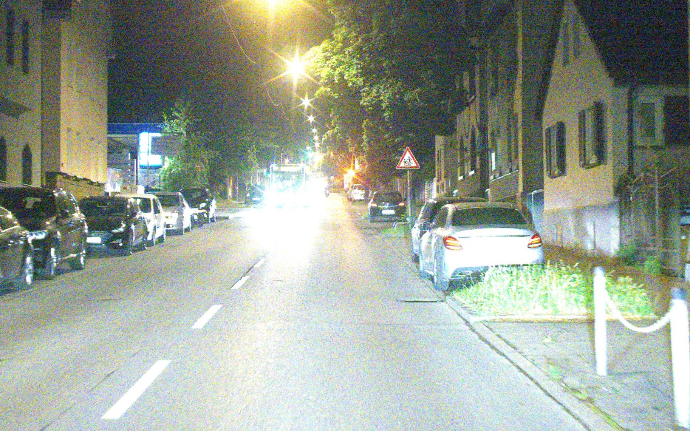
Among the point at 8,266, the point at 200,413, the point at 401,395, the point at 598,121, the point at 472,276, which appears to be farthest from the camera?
the point at 598,121

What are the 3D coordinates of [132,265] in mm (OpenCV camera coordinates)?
(-4586, 1079, 27905)

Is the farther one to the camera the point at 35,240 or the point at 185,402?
the point at 35,240

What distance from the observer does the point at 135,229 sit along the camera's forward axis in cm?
3197

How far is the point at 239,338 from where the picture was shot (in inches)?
558

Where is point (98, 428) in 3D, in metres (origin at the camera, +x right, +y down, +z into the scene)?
(-1.65, 1.42, 8.69)

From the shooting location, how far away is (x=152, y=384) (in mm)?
10608

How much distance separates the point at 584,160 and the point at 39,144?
53.6 ft

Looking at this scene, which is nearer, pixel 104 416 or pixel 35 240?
pixel 104 416

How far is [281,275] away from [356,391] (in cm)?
1452

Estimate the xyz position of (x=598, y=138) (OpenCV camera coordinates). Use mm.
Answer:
(5814, -1748, 29651)

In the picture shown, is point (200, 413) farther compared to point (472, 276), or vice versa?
point (472, 276)

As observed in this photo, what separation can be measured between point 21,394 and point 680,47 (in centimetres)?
2052

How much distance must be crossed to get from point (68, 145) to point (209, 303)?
25945 millimetres

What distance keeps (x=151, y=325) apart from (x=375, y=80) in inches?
1112

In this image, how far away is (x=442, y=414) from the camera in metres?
9.19

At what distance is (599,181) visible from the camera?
96.7ft

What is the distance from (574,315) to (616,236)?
12.1 meters

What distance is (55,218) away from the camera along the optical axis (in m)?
23.7

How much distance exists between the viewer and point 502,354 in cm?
1301

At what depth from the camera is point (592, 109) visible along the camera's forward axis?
30159 mm

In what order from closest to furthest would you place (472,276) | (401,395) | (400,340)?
(401,395) → (400,340) → (472,276)

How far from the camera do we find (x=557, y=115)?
114 feet
